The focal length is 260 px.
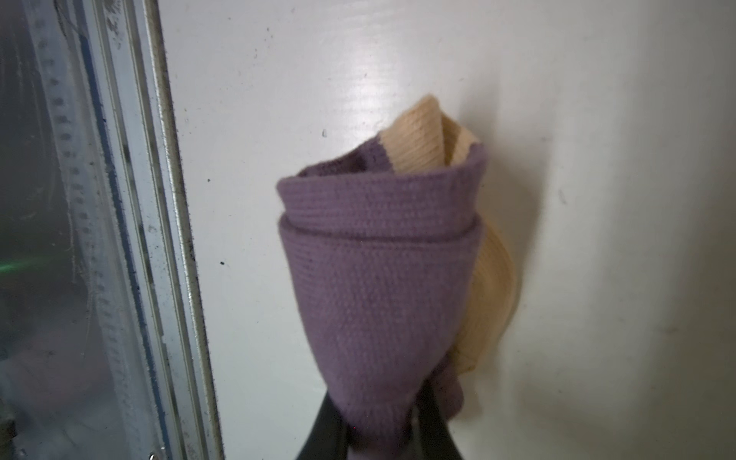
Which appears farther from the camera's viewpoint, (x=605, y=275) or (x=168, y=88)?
(x=168, y=88)

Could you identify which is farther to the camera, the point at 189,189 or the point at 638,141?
the point at 189,189

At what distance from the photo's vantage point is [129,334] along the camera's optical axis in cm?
20.6

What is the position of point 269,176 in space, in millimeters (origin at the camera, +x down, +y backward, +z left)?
(-22, -128, 53)

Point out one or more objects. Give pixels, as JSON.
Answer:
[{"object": "purple sock", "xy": [374, 279]}]

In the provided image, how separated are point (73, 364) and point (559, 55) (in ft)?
1.472

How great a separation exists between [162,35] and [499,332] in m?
0.216

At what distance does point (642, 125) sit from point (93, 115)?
280 millimetres

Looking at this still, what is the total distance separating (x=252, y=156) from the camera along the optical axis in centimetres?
13.0

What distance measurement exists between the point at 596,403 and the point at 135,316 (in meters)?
0.283

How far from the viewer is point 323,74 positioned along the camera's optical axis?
10.7 centimetres

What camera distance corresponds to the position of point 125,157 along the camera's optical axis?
0.546ft

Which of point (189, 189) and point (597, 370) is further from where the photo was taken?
point (189, 189)

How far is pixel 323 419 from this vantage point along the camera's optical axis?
64mm

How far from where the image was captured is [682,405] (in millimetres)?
81

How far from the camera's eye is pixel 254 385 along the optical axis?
0.164 meters

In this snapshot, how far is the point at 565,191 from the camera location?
8.2 cm

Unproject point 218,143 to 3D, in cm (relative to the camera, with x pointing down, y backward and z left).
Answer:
(-4.0, -13.8, 8.5)
